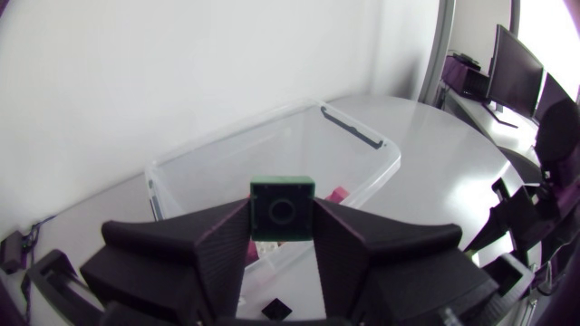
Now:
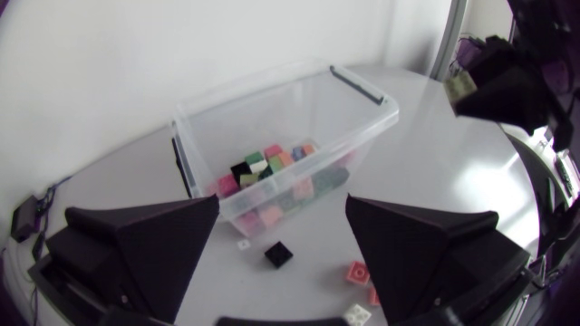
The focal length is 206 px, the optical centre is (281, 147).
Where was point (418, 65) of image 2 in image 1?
[404, 88]
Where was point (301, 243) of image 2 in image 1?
[299, 295]
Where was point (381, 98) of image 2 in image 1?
[379, 142]
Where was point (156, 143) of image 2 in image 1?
[137, 187]
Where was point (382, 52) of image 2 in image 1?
[369, 79]
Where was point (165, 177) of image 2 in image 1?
hidden
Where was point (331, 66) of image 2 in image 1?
[322, 107]
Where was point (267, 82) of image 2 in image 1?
[253, 128]
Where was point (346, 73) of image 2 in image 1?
[339, 114]
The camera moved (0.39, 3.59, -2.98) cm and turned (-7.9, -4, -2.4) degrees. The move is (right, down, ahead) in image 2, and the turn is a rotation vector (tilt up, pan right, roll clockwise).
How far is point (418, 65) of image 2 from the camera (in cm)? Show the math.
Match in image 1: (404, 88)
Lens distortion: too large to triangulate
Depth by eye ≈ 100.8 cm
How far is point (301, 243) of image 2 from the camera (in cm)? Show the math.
Match in image 1: (299, 295)
Lens distortion: too large to triangulate
Depth by eye ≈ 30.2 cm
